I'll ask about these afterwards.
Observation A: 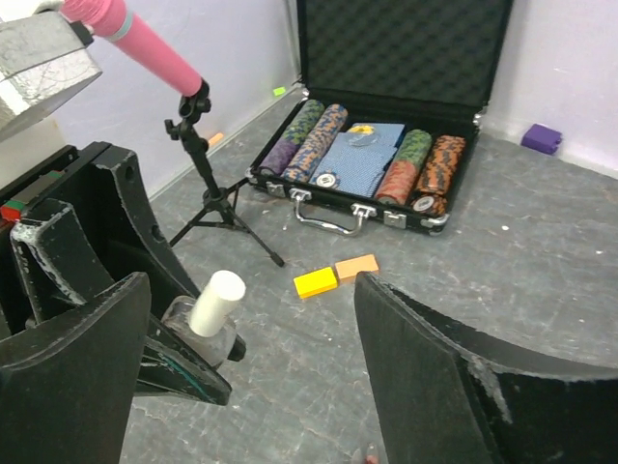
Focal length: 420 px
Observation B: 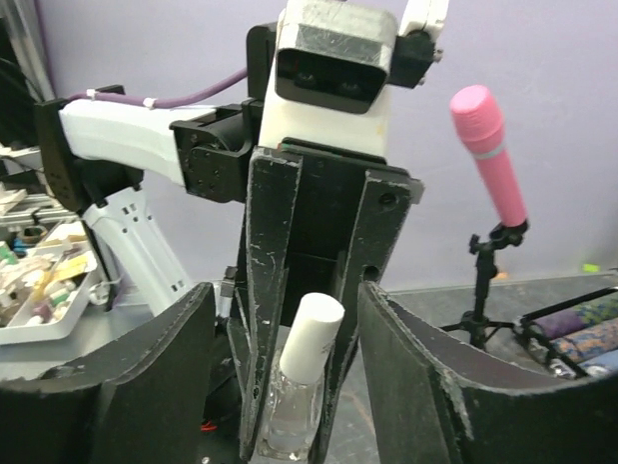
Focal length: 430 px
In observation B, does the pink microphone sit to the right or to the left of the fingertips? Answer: right
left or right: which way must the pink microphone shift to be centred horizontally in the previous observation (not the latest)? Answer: right
